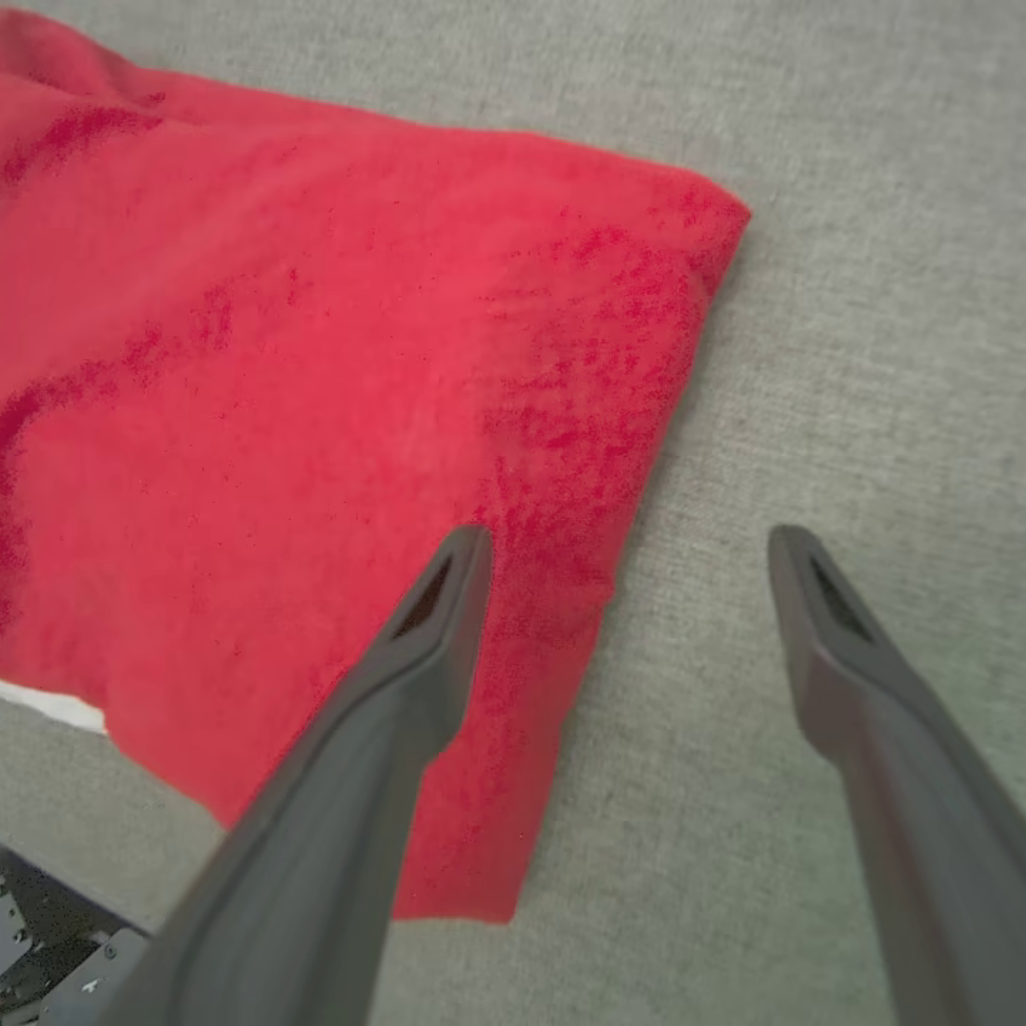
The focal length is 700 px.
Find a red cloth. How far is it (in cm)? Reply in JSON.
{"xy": [252, 385], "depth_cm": 14.6}
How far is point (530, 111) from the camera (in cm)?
16.7
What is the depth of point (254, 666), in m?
0.140
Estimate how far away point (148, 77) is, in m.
0.179
